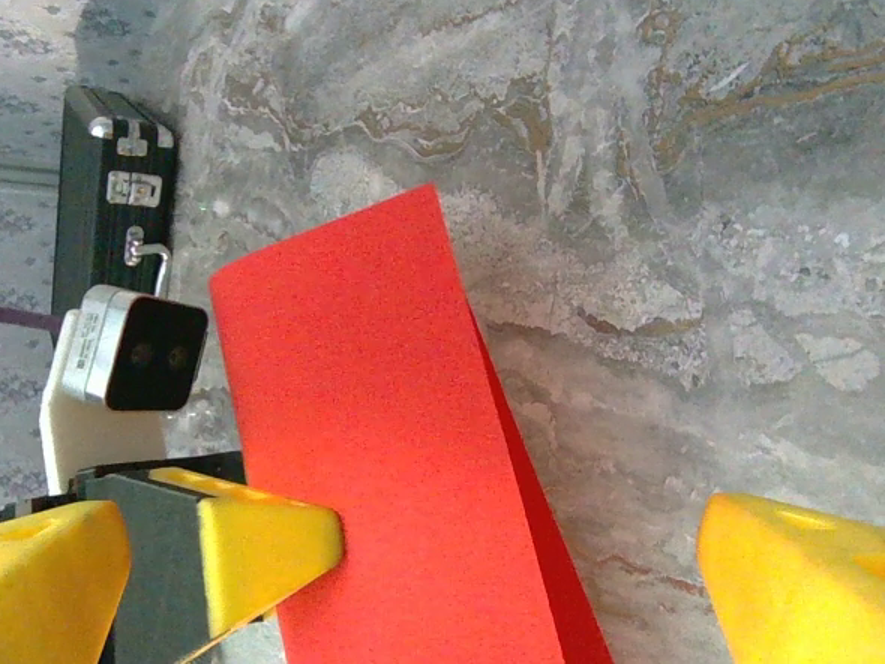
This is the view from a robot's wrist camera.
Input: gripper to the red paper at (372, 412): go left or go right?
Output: Horizontally, the red paper at (372, 412) is offset from the gripper to the left.
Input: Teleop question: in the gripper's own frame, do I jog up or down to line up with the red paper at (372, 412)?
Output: For pointing at the red paper at (372, 412), the required vertical shift in the end effector's frame is down.
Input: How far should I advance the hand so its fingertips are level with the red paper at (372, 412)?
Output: The remaining forward travel before the fingers are even with the red paper at (372, 412) is 2.7 inches.
